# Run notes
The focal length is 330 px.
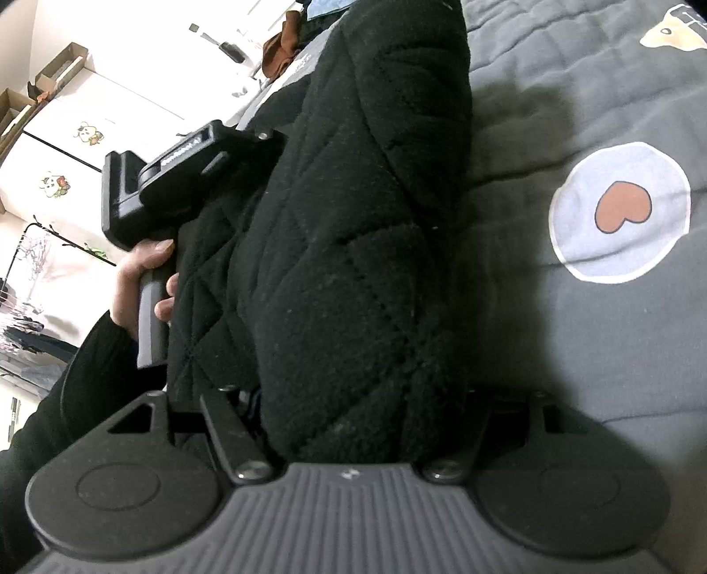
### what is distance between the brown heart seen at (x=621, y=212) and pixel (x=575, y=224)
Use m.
0.023

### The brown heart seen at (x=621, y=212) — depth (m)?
0.099

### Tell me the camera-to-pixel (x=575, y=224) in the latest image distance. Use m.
0.116

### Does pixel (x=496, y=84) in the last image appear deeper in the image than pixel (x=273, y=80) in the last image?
No

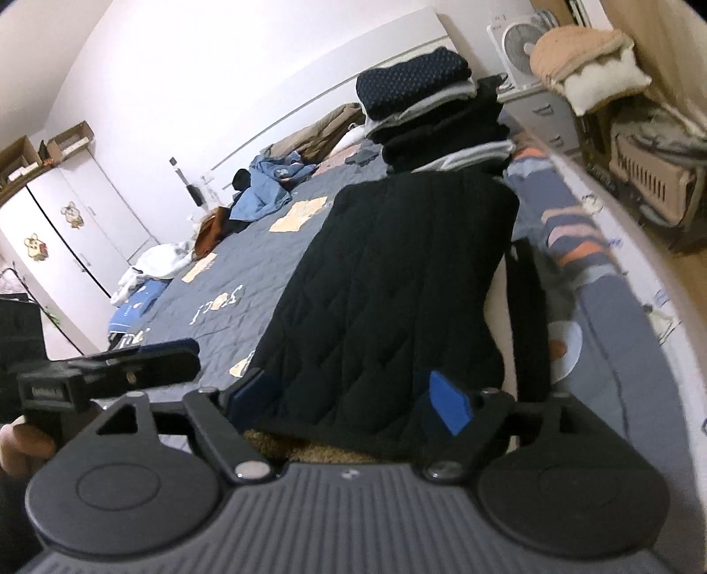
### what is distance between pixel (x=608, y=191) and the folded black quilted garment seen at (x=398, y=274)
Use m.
1.258

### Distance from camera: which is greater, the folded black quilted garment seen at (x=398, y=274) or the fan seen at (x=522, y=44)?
fan

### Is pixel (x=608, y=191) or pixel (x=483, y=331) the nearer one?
pixel (x=483, y=331)

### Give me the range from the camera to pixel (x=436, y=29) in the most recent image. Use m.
1.207

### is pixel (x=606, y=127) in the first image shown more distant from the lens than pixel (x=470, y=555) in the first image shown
Yes

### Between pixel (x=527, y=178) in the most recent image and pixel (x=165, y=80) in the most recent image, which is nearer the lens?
pixel (x=527, y=178) in the most recent image

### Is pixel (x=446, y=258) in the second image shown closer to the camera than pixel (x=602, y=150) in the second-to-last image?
No

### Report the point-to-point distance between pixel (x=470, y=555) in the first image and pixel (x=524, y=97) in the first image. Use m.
0.227

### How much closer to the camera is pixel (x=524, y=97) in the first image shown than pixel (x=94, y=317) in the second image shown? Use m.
1.840

